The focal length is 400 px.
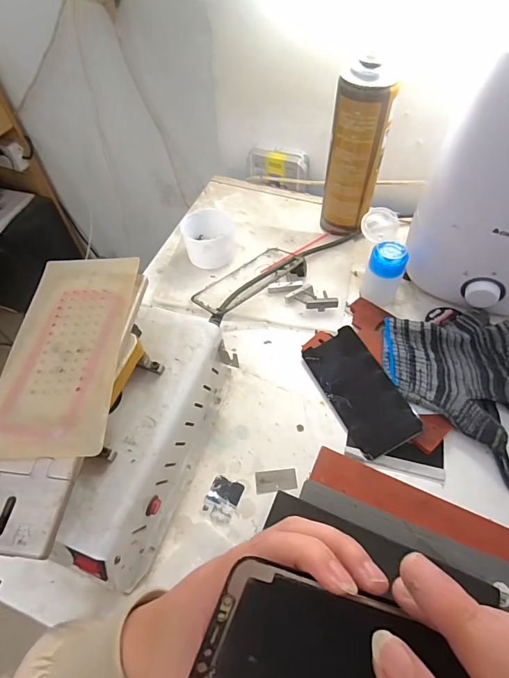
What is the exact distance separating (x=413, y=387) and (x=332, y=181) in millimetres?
279

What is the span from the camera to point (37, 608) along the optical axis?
32.3 cm

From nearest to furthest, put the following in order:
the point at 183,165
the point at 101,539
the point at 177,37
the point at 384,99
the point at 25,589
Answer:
1. the point at 101,539
2. the point at 25,589
3. the point at 384,99
4. the point at 177,37
5. the point at 183,165

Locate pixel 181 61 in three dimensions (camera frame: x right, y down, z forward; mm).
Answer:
(-141, -534, 764)

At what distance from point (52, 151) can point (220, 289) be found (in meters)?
0.80

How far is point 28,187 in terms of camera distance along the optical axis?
1.14m

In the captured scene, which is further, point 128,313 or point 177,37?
point 177,37

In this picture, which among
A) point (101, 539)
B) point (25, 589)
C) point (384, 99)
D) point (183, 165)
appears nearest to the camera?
point (101, 539)

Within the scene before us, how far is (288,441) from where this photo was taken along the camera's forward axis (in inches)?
15.71

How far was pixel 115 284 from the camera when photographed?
0.32 meters

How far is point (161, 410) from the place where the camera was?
0.33 meters

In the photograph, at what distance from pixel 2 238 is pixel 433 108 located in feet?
3.65

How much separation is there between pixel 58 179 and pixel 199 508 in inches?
42.29

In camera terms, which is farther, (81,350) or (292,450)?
(292,450)

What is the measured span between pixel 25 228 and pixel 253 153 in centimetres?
86.4

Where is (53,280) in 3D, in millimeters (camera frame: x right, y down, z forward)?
(-164, -47, 324)

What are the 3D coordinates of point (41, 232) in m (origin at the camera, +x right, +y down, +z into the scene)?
(-0.650, -0.326, 1.213)

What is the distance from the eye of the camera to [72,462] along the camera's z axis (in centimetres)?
24.2

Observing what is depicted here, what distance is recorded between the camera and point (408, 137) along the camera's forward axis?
0.52 m

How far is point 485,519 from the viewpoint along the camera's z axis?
35.1cm

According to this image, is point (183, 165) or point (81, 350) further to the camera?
point (183, 165)

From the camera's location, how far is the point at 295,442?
39.8 centimetres

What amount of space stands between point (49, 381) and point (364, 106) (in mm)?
397
